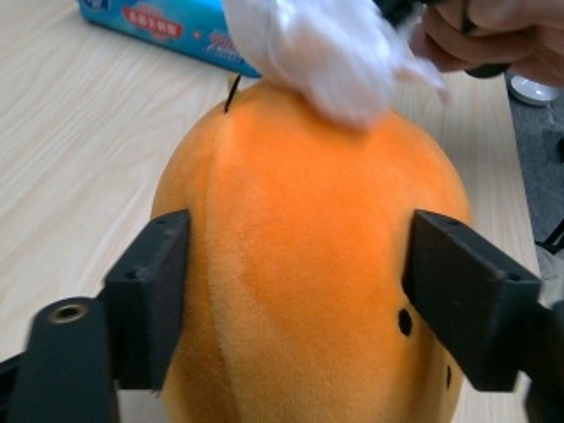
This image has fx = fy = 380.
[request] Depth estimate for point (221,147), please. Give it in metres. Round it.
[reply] 0.09
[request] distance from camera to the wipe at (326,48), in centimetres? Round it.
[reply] 10
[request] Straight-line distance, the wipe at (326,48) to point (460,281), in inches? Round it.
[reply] 3
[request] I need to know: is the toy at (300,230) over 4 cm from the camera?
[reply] Yes.
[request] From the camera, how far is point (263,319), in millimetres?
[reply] 80
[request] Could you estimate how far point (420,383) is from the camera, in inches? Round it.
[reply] 3
